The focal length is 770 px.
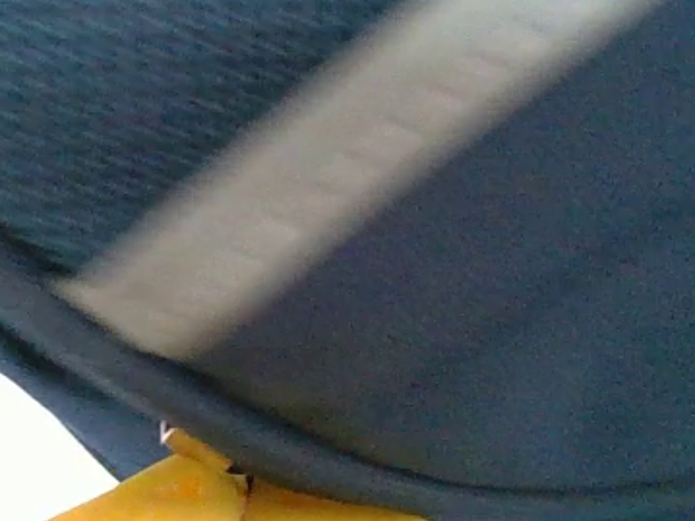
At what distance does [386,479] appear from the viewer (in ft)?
0.26

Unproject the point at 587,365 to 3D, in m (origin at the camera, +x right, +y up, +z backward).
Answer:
(0.024, -0.010, -0.083)

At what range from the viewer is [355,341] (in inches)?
2.96

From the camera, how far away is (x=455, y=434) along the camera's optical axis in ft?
0.28

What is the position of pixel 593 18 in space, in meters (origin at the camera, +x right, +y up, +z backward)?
(0.019, 0.019, -0.061)

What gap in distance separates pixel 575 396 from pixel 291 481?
0.100ft

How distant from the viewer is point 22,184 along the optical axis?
6.0 cm

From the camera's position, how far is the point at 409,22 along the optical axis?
6.0 centimetres

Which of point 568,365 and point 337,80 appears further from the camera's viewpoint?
point 568,365

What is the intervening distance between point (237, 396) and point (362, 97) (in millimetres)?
32

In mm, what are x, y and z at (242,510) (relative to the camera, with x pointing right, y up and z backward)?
(-11, -25, -77)

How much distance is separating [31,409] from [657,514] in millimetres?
139

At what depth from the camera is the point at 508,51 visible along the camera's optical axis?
0.201 feet

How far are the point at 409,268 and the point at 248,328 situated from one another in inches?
0.62

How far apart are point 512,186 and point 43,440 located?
147 mm

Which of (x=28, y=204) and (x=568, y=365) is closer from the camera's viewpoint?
(x=28, y=204)

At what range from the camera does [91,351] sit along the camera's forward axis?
0.07m

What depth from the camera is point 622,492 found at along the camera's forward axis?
0.284 feet

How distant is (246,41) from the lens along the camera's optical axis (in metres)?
0.06

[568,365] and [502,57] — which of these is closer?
[502,57]
